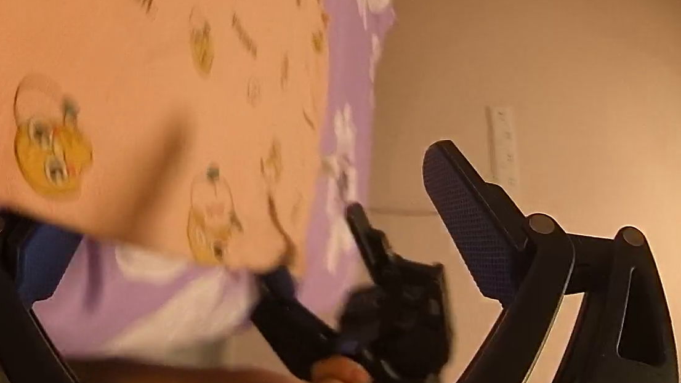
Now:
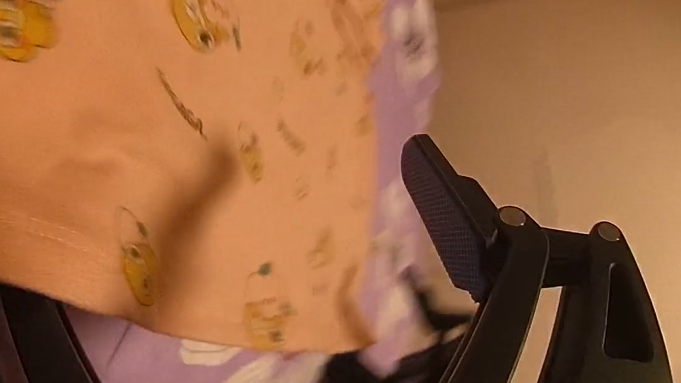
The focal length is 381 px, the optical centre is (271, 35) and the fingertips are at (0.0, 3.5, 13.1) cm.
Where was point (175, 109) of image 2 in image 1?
out of view
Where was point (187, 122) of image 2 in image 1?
out of view
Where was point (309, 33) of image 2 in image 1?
out of view
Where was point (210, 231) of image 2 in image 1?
[153, 121]
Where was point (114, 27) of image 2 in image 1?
out of view
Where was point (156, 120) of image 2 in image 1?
out of view
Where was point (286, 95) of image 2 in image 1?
out of view
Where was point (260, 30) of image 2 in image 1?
out of view
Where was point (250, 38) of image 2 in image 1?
out of view
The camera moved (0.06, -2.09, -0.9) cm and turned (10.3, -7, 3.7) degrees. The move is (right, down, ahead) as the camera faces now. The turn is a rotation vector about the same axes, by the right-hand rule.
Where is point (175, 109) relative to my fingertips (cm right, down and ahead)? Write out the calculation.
Match in image 1: out of view, so can't triangulate
Depth by eye ≈ 13.0 cm
Right of the camera = (x − centre x) × depth ÷ focal length = (175 − 271) × 13.0 ÷ 381 = -3.3 cm
Down from the camera = (y − centre y) × depth ÷ focal length = (109 − 35) × 13.0 ÷ 381 = 2.5 cm
Offset = (right, down, depth) − fingertips = (-3.3, 2.5, 13.0) − (0.0, 3.5, 13.1) = (-3.3, -1.0, -0.1) cm
If I closed now, would that point be between the fingertips? maybe
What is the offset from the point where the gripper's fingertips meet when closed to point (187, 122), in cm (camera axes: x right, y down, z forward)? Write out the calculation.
Match in image 1: out of view, so can't triangulate
Depth by eye ≈ 13.5 cm
Right of the camera ≈ -3.1 cm
Down from the camera ≈ 3.2 cm
Offset = (right, down, depth) − fingertips = (-3.1, 3.2, 13.5) − (0.0, 3.5, 13.1) = (-3.1, -0.3, 0.4) cm
If I closed now, would that point be between the fingertips? maybe
